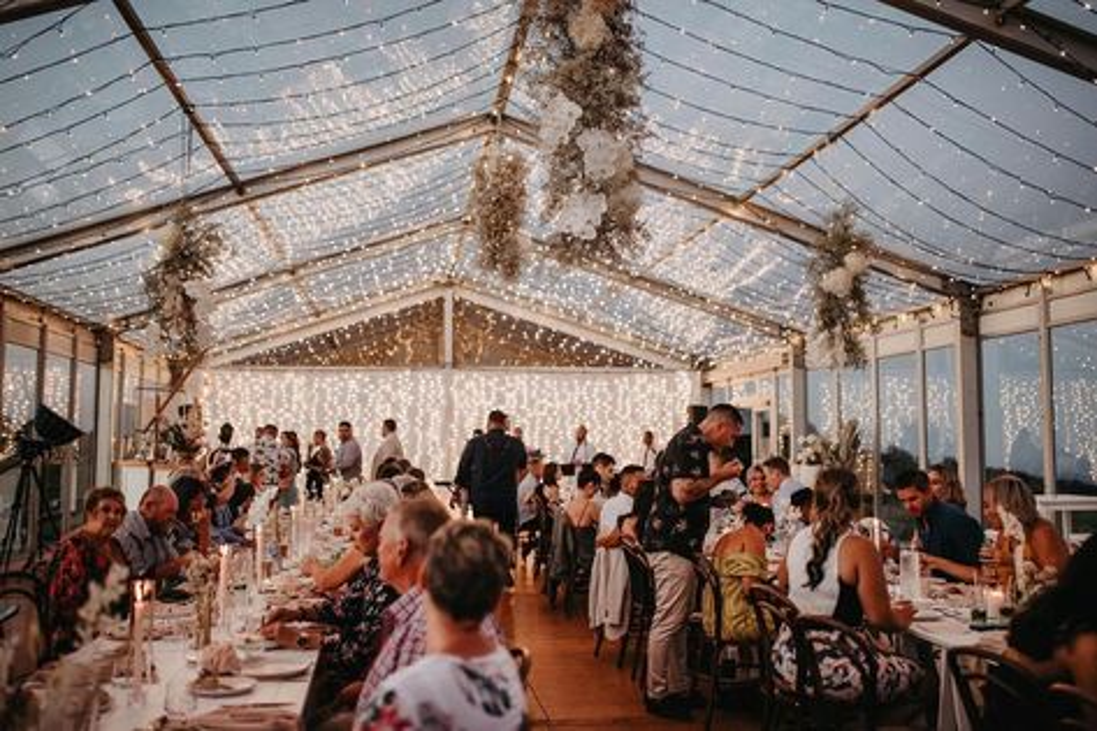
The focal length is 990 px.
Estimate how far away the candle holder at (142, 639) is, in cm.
270.3
